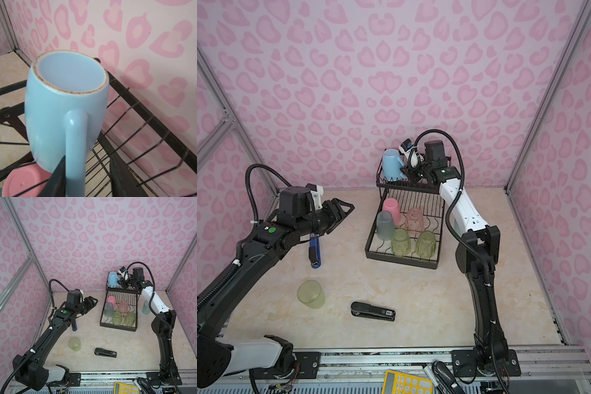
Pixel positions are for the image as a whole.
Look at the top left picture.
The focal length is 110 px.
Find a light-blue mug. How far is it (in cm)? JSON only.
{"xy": [66, 102], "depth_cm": 6.7}
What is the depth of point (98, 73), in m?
0.088
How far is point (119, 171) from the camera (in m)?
0.073
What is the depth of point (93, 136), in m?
0.089
